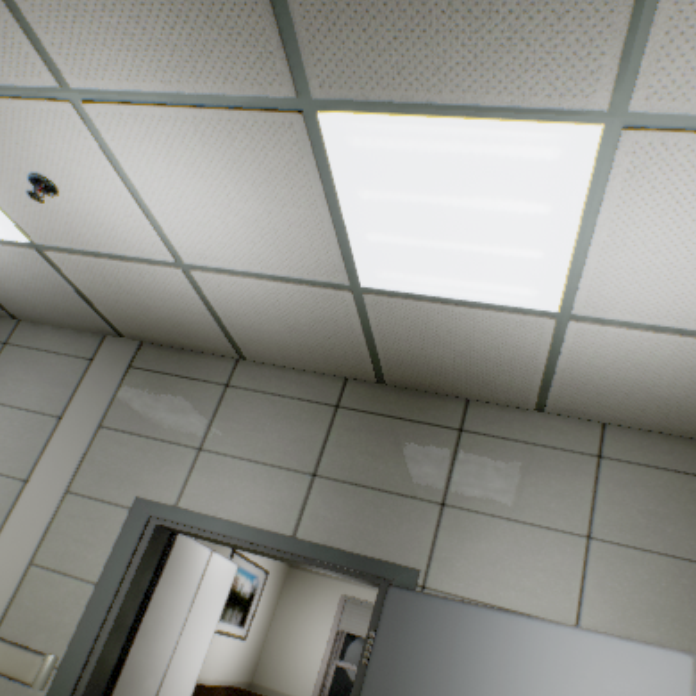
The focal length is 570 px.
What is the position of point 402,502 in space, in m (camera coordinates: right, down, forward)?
(0.33, 0.93, 3.29)

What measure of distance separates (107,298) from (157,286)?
1.83 ft

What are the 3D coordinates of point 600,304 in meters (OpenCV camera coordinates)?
(1.09, -0.17, 2.48)

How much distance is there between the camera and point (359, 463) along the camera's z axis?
348 centimetres

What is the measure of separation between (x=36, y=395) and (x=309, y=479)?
2.22 metres

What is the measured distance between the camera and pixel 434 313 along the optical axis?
114 inches

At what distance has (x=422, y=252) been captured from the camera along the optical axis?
2546 mm

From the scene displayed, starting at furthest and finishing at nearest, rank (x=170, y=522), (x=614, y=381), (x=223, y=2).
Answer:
1. (x=170, y=522)
2. (x=614, y=381)
3. (x=223, y=2)

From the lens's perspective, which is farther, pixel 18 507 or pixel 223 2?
pixel 18 507

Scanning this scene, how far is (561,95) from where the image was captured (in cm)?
179

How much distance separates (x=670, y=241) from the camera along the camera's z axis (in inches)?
82.5

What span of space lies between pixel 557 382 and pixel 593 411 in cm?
35

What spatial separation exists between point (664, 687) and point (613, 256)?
1778mm

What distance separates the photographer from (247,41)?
1970 mm

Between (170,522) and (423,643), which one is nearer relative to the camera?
(423,643)

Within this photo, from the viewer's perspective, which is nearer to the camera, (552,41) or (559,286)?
(552,41)

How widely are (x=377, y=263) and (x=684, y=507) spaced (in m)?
2.13

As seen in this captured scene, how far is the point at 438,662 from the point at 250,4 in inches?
109

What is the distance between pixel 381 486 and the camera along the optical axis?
3.37m

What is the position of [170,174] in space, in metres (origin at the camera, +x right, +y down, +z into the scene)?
(-0.76, -0.73, 2.62)

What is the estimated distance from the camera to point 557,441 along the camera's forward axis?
3322 mm

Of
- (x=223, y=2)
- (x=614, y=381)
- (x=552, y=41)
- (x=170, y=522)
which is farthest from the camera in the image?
(x=170, y=522)

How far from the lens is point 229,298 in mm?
3379
